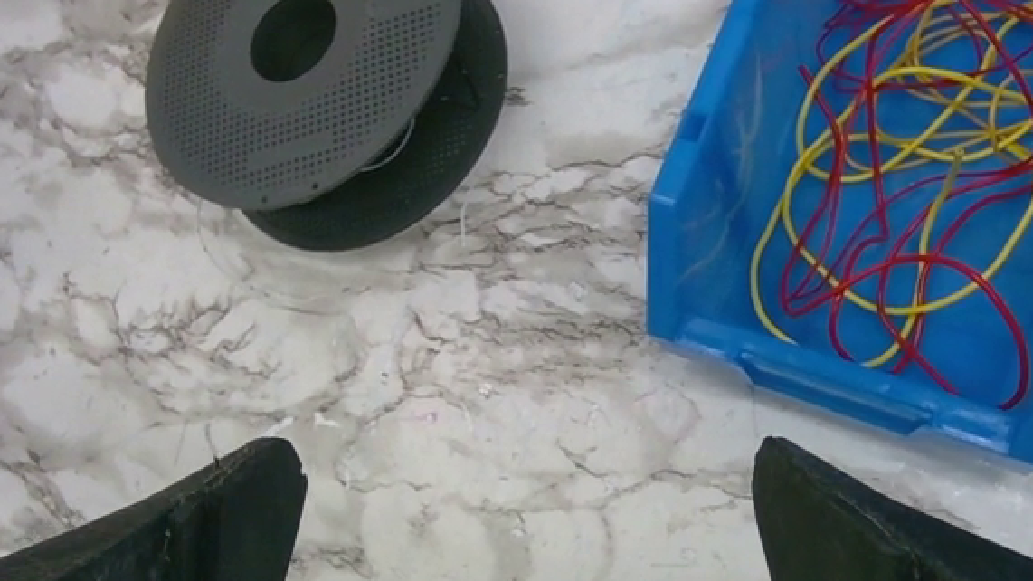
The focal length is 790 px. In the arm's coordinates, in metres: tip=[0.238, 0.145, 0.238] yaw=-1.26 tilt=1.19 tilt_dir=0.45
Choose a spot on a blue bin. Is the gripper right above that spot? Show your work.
Blue bin: at (702, 214)
Going straight down, the gripper lands at: (705, 535)
Offset right in the picture ~ 0.020 m
Offset up in the picture ~ 0.113 m
Picture right, in the arm's axes = (cos(yaw), sin(yaw)) = (cos(-1.26), sin(-1.26)) = (0.306, -0.952)
Picture up, in the arm's axes = (-sin(yaw), cos(yaw)) = (0.952, 0.306)
Move = offset right * picture right + offset up * picture up = 0.020 * (0.306, -0.952) + 0.113 * (0.952, 0.306) = (0.114, 0.016) m
Goal = tip + move = (0.238, 0.145) + (0.114, 0.016) = (0.352, 0.161) m
Distance to move = sqrt(0.114**2 + 0.016**2) = 0.115 m
Lined up (within 0.02 m)? 0.115 >= 0.02, so no
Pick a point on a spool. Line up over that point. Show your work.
Spool: at (330, 51)
Going straight down, the gripper lands at: (705, 535)
Offset right in the picture ~ -0.167 m
Offset up in the picture ~ 0.246 m
Picture right, in the arm's axes = (cos(yaw), sin(yaw)) = (cos(-1.26), sin(-1.26)) = (0.306, -0.952)
Picture up, in the arm's axes = (-sin(yaw), cos(yaw)) = (0.952, 0.306)
Move = offset right * picture right + offset up * picture up = -0.167 * (0.306, -0.952) + 0.246 * (0.952, 0.306) = (0.183, 0.234) m
Goal = tip + move = (0.238, 0.145) + (0.183, 0.234) = (0.421, 0.379) m
Distance to move = sqrt(0.183**2 + 0.234**2) = 0.297 m
Lined up already (within 0.02 m)? 0.297 >= 0.02, so no
